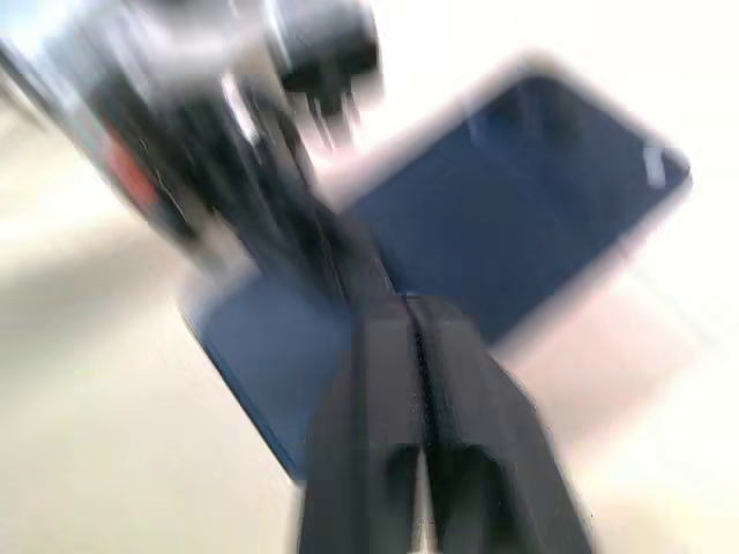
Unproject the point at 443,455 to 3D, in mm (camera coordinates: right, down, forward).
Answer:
(11, 24, 60)

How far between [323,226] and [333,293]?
0.84 inches

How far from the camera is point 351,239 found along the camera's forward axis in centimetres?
13.5

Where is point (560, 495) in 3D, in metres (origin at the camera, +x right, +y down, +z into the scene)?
(0.025, 0.028, 0.057)

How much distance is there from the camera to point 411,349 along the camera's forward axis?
7.1 cm

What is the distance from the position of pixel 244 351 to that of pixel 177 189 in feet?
0.187

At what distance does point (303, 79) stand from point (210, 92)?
0.113 ft

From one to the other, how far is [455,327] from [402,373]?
14 millimetres

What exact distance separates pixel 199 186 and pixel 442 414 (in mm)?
114

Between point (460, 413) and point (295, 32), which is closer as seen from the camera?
point (460, 413)

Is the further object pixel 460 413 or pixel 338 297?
pixel 338 297

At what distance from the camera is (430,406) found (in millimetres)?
64

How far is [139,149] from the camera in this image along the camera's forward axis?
0.141 meters

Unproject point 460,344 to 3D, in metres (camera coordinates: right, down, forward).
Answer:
(0.015, 0.011, 0.071)

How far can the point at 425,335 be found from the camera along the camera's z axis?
0.074 meters

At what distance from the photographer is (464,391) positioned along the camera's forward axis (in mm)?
63

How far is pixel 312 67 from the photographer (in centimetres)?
15.7

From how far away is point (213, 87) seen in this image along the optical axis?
5.63 inches

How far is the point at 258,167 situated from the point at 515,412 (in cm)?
10.7

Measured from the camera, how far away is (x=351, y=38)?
0.507 feet
